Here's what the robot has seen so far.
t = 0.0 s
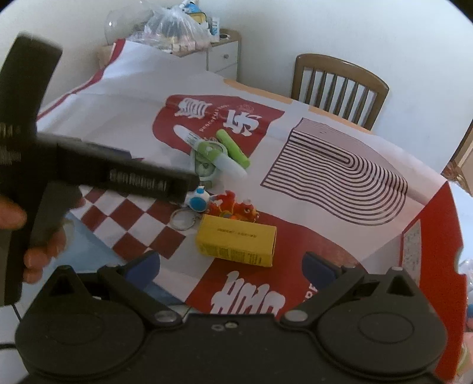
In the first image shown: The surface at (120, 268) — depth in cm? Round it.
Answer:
9 centimeters.
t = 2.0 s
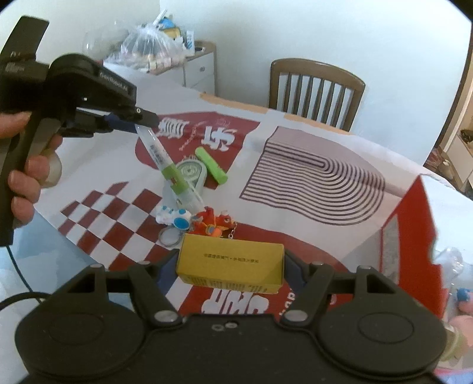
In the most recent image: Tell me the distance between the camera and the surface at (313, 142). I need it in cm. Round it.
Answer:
39 centimeters.
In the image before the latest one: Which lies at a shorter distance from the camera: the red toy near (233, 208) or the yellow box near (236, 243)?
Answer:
The yellow box.
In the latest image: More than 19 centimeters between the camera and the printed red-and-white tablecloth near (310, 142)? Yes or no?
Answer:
Yes.
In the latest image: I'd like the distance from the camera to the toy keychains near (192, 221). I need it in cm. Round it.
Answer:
25 centimeters.
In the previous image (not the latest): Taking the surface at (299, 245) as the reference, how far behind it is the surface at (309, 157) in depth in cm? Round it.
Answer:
9 centimeters.
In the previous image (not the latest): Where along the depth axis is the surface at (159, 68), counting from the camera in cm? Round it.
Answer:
56 centimeters.
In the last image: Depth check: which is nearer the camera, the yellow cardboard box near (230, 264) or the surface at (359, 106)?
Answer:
The yellow cardboard box near (230, 264).
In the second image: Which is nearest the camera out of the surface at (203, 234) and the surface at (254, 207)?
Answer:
The surface at (203, 234).
